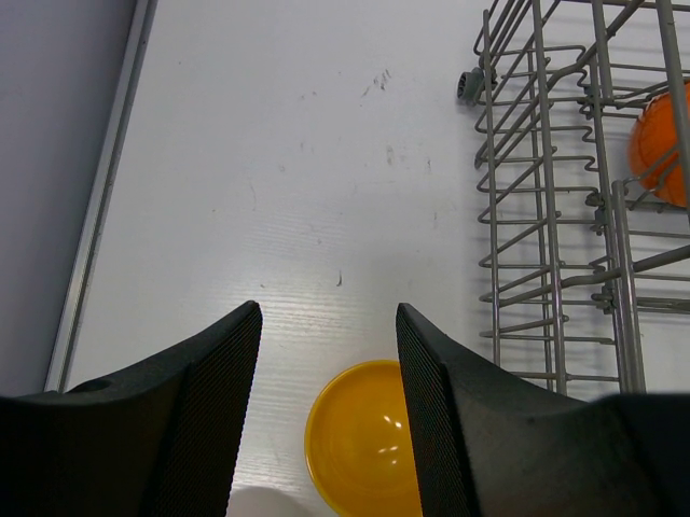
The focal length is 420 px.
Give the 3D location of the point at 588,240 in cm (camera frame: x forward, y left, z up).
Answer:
(39.0, -22.8, 1.9)

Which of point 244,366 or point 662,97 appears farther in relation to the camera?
point 662,97

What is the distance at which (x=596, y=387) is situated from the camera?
35.8 cm

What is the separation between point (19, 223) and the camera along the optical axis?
1.101 feet

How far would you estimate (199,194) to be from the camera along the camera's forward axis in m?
0.391

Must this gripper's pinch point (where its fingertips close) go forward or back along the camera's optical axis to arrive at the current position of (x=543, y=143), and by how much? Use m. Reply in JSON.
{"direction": "forward", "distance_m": 0.097}

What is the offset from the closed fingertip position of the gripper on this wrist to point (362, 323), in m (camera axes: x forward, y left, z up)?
(0.219, -0.023, -0.037)

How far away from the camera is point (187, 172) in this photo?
39.6 cm

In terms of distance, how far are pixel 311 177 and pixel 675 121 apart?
28.8 centimetres

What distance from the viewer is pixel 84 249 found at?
381 mm

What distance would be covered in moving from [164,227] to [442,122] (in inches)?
11.22

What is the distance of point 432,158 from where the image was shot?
0.408 metres

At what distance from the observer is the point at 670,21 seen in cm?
16.8

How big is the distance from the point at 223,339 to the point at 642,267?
17.1 centimetres

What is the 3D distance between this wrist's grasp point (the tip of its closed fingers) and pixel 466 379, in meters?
0.075

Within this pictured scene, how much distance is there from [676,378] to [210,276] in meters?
0.416

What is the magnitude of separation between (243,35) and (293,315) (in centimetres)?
29.6

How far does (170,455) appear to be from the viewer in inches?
2.99

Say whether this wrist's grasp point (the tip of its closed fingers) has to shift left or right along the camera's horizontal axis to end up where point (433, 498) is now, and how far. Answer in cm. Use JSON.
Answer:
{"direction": "right", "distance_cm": 2.5}

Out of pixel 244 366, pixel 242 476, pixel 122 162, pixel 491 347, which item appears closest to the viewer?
pixel 244 366

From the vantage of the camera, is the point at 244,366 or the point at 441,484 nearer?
the point at 441,484

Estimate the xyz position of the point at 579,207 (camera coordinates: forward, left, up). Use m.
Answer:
(0.395, -0.223, 0.051)

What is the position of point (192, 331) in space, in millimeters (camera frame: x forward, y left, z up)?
(361, 129, -60)

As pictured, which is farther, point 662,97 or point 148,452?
point 662,97

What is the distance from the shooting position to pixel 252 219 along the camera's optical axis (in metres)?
0.387

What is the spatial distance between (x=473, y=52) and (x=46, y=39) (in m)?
0.397

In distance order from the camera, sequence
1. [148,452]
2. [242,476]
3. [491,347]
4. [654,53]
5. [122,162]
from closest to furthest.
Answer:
1. [148,452]
2. [242,476]
3. [491,347]
4. [122,162]
5. [654,53]
